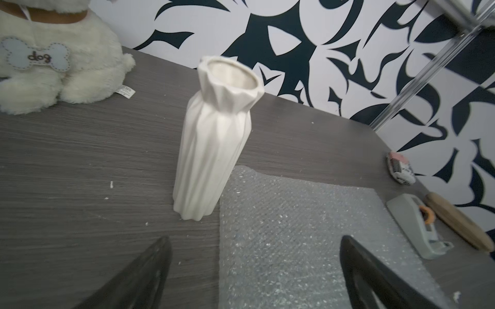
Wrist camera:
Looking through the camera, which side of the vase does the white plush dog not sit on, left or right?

right

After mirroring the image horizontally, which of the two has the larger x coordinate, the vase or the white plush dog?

the white plush dog

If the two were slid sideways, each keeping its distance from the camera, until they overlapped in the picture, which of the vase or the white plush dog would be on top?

the vase

